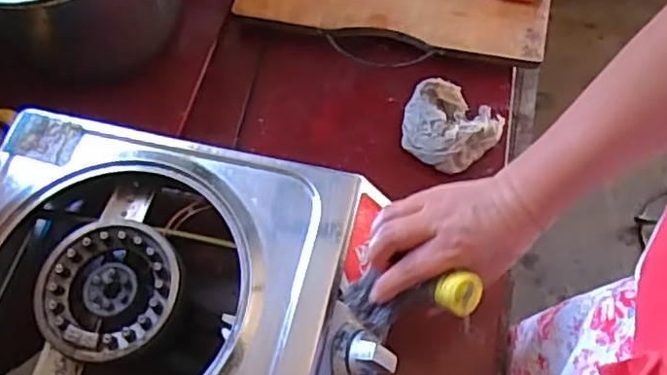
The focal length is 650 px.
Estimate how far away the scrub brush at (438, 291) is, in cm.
49.7
